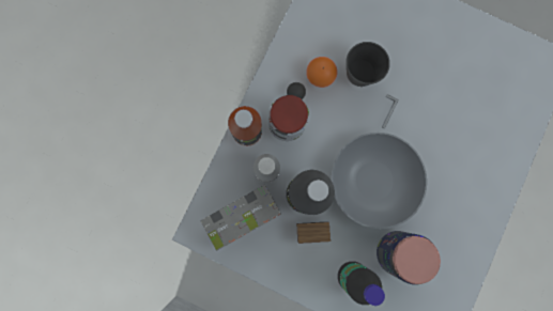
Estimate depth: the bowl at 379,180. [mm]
approximately 1114 millimetres
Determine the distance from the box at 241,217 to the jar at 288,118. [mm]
approximately 205 millimetres
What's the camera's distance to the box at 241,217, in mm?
approximately 1029 millimetres
